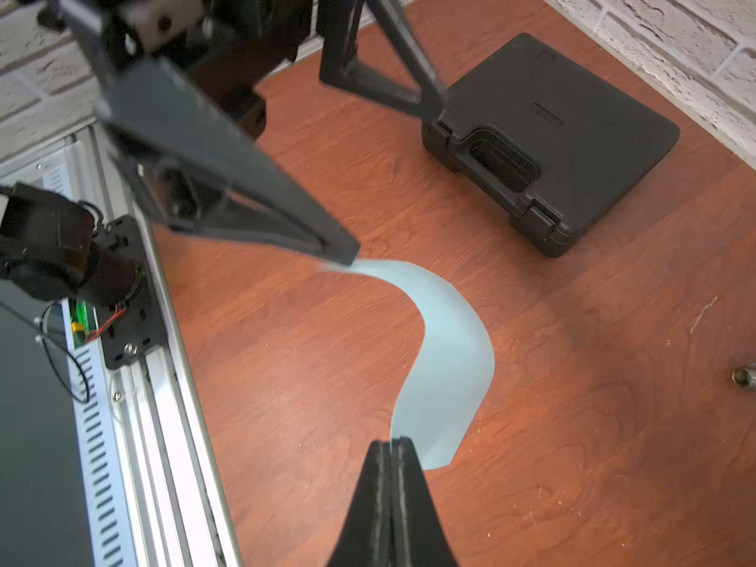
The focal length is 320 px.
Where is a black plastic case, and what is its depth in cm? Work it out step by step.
Location: (547, 136)
Endpoints: (474, 68), (619, 198)
Size in the image = sqrt((619 - 474)^2 + (198 - 68)^2) = 195 px
True size: about 22.3 cm
Distance = focal length * true size / size in the image = 320 * 22.3 / 195 = 36.6 cm
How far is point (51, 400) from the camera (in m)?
0.380
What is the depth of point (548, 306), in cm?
36.0
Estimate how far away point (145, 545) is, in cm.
32.1
